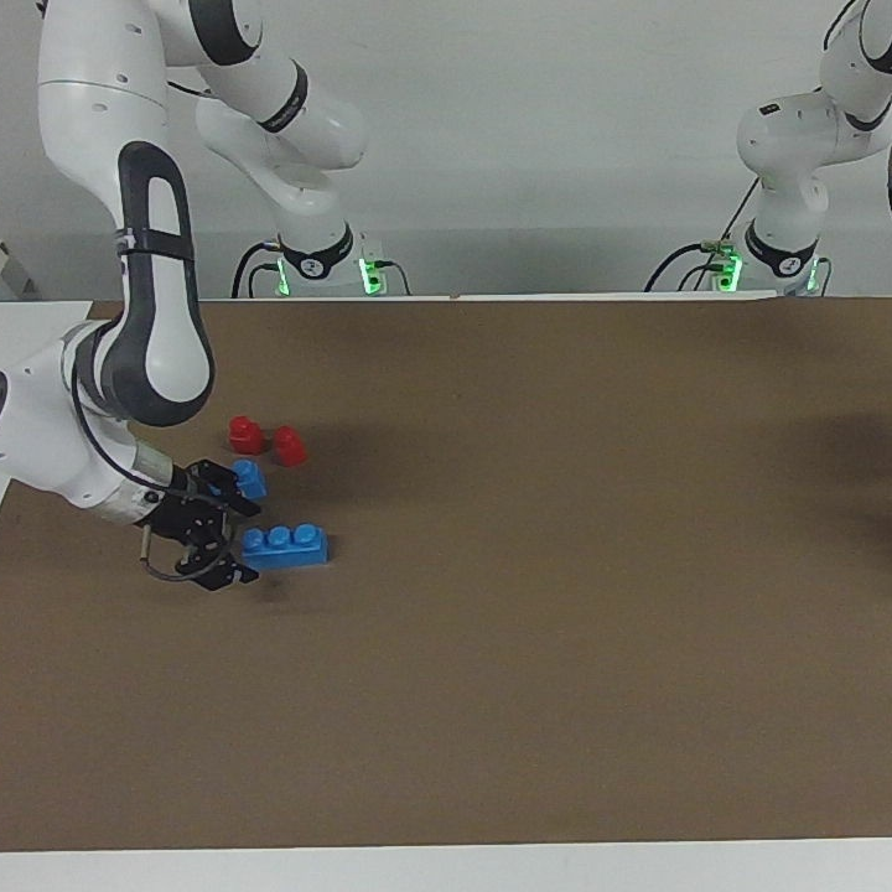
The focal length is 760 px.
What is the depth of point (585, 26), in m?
1.50
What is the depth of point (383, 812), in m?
0.80
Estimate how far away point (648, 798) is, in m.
0.81
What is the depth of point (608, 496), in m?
1.03
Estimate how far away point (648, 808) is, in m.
0.81
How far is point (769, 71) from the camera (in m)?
1.60
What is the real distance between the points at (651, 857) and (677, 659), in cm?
21.3
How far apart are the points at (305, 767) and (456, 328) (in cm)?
66.8
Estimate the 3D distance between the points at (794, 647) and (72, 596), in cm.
88.2
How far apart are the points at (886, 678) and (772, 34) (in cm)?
127.8
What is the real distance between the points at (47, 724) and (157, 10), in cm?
76.5
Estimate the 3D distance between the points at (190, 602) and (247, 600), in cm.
6.8
